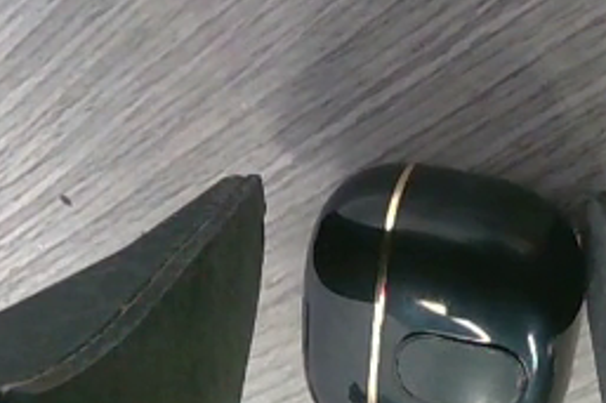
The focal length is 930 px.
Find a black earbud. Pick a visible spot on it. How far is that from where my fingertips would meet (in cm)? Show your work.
Where the fingertips would meet: at (420, 219), depth: about 14.9 cm
Black earbud: at (446, 274), depth: about 13.7 cm
Forward = object depth - fingertip depth = 13.7 - 14.9 = -1.2 cm
Right of the fingertips: about 0.4 cm
Down from the fingertips: about 0.7 cm
Straight-line distance = sqrt(forward^2 + right^2 + down^2) = sqrt((-1.2)^2 + 0.4^2 + 0.7^2) = 1.4 cm
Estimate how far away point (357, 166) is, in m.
0.158
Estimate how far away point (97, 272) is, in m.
0.105
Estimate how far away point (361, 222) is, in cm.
14.2
